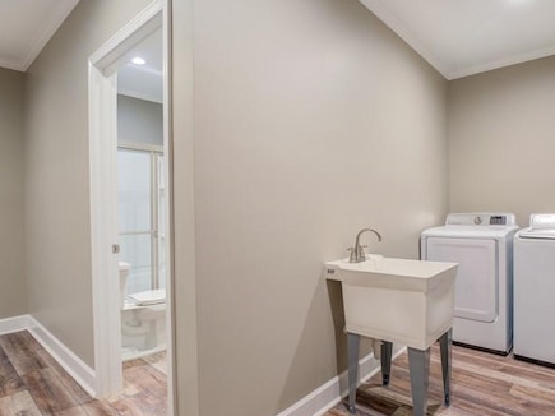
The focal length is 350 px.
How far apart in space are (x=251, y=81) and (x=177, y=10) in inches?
15.0

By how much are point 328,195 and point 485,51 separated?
2354 mm

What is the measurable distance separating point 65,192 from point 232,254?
70.1 inches

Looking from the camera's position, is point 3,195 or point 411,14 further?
point 3,195

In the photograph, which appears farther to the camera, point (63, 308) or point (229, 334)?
point (63, 308)

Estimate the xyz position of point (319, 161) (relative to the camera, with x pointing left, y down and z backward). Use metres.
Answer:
(-0.25, -0.26, -1.96)

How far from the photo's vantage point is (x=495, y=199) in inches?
128

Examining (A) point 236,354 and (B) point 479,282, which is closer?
(A) point 236,354

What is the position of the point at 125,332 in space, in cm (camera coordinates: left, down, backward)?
(132, 111, -316)

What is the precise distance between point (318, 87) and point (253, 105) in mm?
528

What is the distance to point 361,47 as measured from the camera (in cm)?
232

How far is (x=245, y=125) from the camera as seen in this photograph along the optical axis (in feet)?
5.20

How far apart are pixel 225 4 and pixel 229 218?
89cm

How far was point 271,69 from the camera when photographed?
5.62 feet

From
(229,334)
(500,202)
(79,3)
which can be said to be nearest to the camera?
(229,334)

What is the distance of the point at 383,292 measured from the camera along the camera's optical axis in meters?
1.69

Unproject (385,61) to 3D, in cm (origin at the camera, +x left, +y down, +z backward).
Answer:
(-82, -108, -257)

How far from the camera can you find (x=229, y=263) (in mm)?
1490

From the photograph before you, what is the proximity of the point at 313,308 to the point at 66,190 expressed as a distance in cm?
196

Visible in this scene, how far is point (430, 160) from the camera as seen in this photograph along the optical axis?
322 cm

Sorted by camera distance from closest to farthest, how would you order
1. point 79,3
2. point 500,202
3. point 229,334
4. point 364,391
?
1. point 229,334
2. point 364,391
3. point 79,3
4. point 500,202

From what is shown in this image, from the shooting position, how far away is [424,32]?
2780 mm

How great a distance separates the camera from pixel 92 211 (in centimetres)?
223
